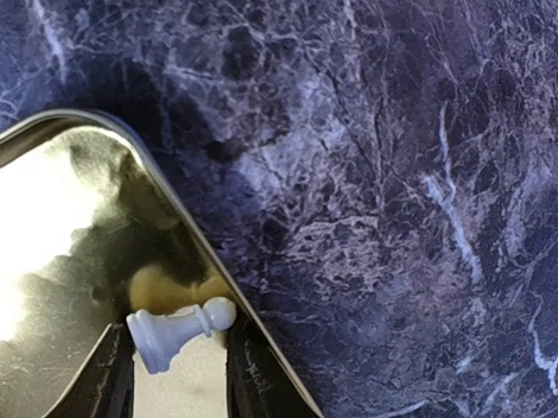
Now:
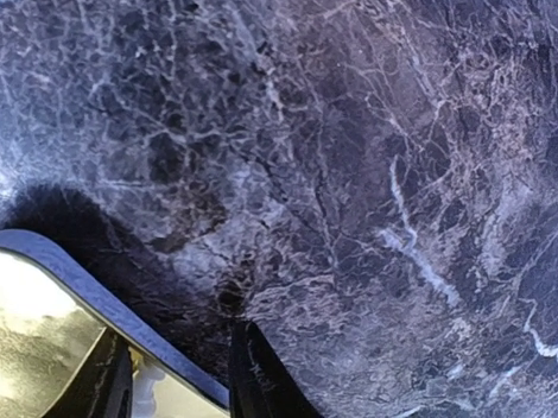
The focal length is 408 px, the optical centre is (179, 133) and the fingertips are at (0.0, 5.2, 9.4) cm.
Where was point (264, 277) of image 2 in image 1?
[313, 207]
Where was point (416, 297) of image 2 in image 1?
[445, 262]
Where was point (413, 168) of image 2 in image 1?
[459, 117]
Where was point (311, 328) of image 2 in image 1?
[347, 280]
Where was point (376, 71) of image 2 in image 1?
[436, 15]
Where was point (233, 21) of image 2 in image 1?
out of view
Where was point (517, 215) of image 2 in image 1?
[537, 195]
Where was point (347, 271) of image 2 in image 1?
[391, 216]
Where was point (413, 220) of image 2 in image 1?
[454, 173]
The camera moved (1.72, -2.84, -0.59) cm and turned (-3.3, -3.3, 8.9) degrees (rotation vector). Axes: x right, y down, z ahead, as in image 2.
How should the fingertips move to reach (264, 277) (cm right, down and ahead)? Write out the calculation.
Match in image 1: (313, 207)
Lens distortion: small
Corrected for the turn = (313, 207) rotated by (3.3, 3.3, -8.9) degrees = (347, 161)
Disparity in y = 161 − 277 = -116 px
Pixels from centre = 161 − 133 = 28 px
Depth = (focal length × move down − pixels from centre × move ahead) ÷ disparity = (408 × (-2.84) − 28 × (-0.59)) ÷ (-116) = (-1158.72 − (-16.52)) ÷ (-116) = -1142.2 ÷ (-116) = 9.8 cm
Right of the camera ≈ 2.2 cm
Down from the camera ≈ 3.7 cm
Offset = (right, down, depth) − fingertips = (2.2, 3.7, 9.8) − (0.0, 5.2, 9.4) = (2.2, -1.5, 0.4) cm
Would the fingertips close on that exact spot? maybe
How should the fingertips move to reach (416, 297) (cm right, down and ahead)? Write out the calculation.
Match in image 1: (445, 262)
Lens distortion: too large to triangulate
Estimated depth ≈ 9.8 cm
Right of the camera ≈ 6.9 cm
Down from the camera ≈ 4.7 cm
Offset = (right, down, depth) − fingertips = (6.9, 4.7, 9.8) − (0.0, 5.2, 9.4) = (6.9, -0.5, 0.4) cm
Would the fingertips close on that exact spot? no
